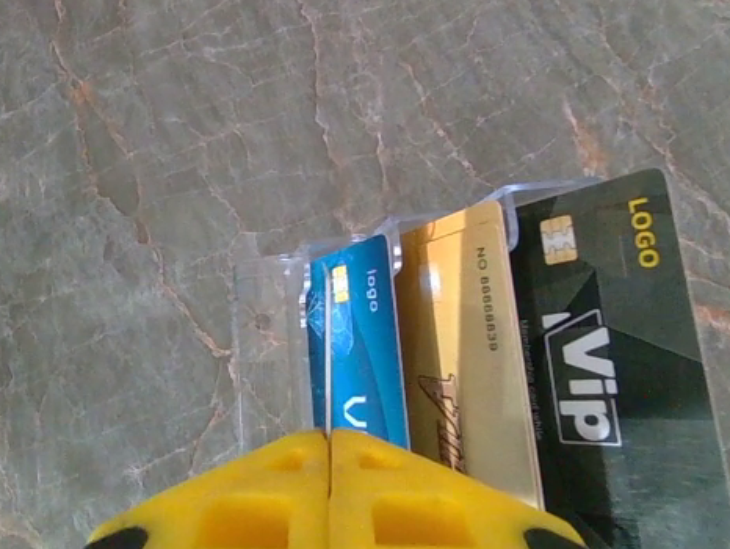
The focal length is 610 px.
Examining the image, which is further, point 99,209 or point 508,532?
point 99,209

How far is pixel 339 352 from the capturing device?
186mm

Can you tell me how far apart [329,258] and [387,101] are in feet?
0.290

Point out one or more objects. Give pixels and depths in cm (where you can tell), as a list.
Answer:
- clear rack [270, 314]
- blue credit card [356, 345]: 17.7 cm

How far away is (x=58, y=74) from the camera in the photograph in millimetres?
241

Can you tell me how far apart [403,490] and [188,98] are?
0.687 feet

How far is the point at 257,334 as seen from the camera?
0.756ft

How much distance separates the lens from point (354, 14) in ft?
0.826

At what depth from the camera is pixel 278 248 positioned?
23.6cm

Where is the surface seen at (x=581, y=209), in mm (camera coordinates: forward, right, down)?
(144, 50, -15)

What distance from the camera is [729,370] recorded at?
0.783 ft

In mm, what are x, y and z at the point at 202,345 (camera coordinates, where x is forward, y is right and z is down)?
(229, -61, 27)

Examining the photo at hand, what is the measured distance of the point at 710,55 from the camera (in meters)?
0.258

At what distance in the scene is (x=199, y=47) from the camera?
0.246m

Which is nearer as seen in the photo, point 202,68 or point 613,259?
point 613,259

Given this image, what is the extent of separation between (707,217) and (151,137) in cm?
22.4

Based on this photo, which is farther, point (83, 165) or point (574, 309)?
point (83, 165)

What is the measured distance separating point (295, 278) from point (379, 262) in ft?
0.241
